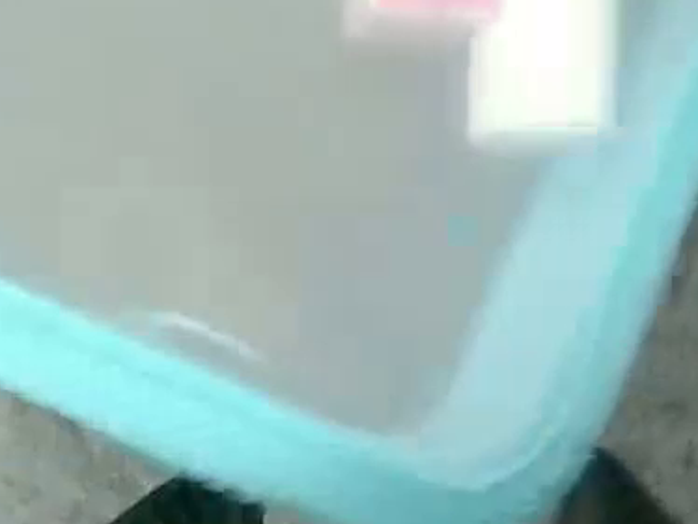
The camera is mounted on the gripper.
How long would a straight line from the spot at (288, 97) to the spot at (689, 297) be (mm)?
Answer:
85mm
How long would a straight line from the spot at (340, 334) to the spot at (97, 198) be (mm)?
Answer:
46mm
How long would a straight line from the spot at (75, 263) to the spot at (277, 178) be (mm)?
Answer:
36mm
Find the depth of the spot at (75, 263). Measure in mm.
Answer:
140mm
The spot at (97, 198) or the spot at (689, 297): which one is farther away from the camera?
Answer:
the spot at (689, 297)
